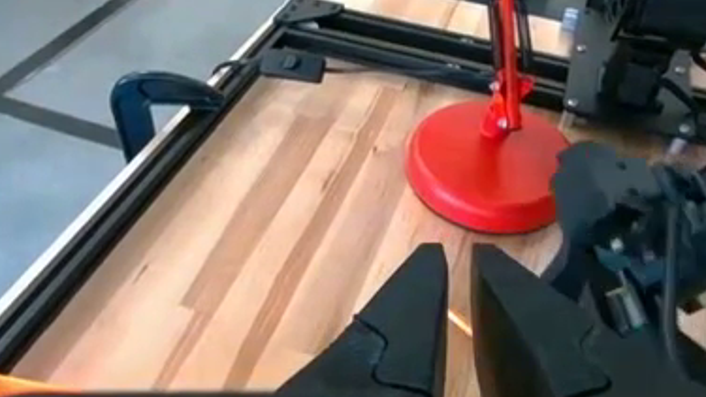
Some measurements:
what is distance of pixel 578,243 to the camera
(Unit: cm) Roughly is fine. Roughly 30 centimetres.
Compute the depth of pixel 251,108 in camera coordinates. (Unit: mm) It's 597 millimetres away.
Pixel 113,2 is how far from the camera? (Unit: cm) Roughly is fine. About 237 centimetres.
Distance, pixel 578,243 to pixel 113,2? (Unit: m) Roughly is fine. 2.43 metres or so.
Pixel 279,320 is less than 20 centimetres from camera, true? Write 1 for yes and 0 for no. 0
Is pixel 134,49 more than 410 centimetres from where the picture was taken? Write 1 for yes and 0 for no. 0
